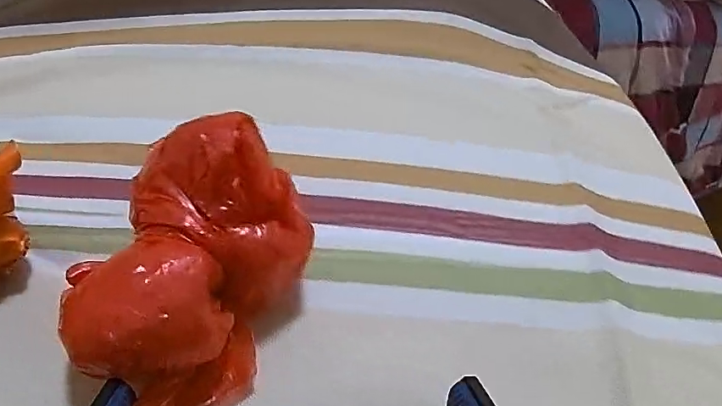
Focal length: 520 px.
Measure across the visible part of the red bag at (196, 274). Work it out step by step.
Physical span ≈ 6.3 cm
Edges: (125, 381), (273, 162)
Span in the image = sqrt((273 - 125)^2 + (381 - 162)^2) = 264 px
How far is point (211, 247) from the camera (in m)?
0.12
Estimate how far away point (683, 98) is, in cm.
48.6
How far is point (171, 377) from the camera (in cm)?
11.5
